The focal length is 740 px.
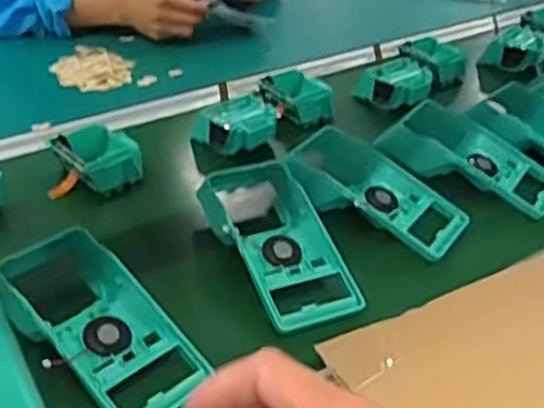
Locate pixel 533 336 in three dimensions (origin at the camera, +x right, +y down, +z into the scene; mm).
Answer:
(207, 105, 591)

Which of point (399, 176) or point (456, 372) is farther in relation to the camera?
point (399, 176)

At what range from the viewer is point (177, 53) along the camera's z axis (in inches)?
41.09

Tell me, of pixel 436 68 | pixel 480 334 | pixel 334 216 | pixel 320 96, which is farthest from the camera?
pixel 436 68

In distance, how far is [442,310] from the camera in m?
0.595

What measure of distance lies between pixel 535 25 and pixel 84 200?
757 millimetres

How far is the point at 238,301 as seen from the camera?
2.003 feet

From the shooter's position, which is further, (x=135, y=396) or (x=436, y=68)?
(x=436, y=68)

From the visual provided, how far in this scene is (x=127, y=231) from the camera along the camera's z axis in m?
0.688

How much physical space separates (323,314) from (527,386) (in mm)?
161

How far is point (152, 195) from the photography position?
29.27 inches

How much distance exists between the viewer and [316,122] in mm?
889

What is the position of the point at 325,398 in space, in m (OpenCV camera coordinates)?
(0.020, 0.073, 0.279)

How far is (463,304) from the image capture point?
0.602 metres

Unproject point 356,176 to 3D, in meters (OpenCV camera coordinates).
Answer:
(0.087, -0.029, 0.760)

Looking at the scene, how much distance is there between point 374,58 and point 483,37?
215mm

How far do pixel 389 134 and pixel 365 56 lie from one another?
0.249 meters

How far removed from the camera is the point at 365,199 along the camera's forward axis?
709mm

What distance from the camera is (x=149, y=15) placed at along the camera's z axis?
106.6cm

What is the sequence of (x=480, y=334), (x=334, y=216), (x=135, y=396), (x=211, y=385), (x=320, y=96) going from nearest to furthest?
(x=211, y=385), (x=135, y=396), (x=480, y=334), (x=334, y=216), (x=320, y=96)

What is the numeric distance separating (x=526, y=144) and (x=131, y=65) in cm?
51.9

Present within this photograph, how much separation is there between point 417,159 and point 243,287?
268mm

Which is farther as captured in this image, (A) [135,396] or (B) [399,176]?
(B) [399,176]
